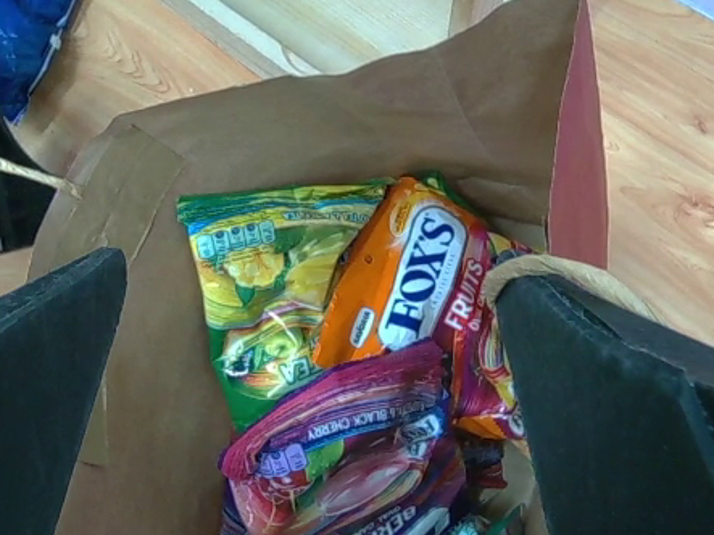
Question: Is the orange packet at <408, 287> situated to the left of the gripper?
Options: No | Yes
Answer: No

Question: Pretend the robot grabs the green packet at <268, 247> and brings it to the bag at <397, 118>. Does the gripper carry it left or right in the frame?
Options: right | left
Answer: right

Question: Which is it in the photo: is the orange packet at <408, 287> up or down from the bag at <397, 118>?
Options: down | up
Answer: down

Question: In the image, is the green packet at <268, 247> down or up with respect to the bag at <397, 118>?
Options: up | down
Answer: down

